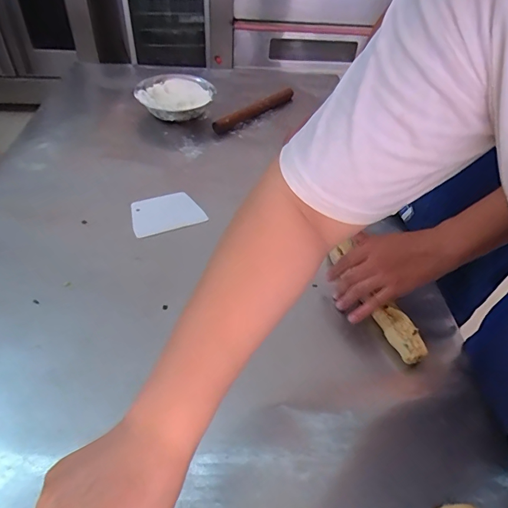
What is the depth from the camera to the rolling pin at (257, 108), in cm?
99.7
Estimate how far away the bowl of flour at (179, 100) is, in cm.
95.2
